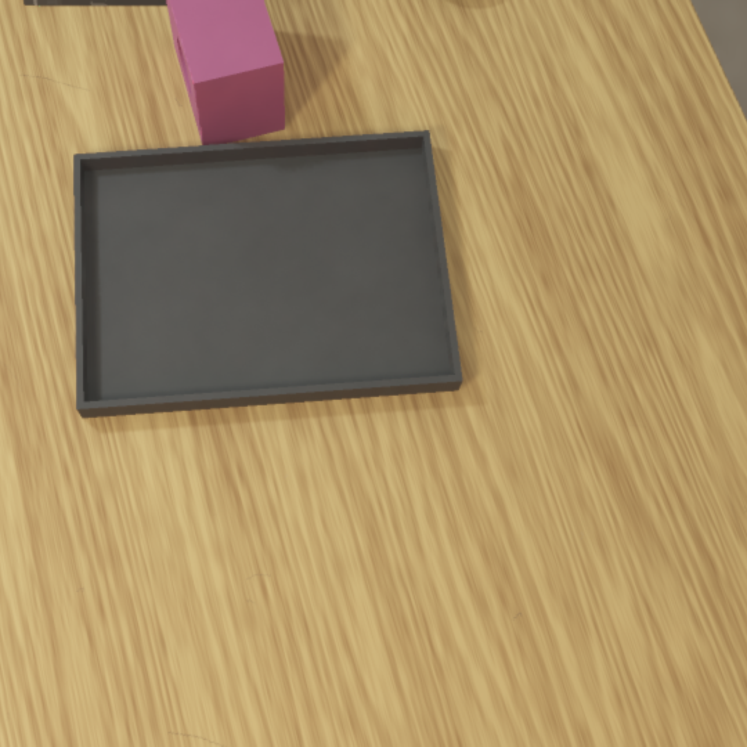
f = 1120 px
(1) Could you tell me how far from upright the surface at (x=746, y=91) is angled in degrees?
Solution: 0
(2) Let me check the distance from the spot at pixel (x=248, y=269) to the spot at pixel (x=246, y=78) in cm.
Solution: 9.2
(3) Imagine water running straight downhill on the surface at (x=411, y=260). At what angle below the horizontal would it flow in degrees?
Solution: 0
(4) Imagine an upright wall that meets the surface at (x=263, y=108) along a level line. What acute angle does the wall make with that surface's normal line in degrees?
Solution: 90
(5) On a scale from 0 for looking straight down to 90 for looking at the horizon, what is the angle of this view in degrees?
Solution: 20
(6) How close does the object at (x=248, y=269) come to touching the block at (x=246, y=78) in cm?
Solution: 0.7
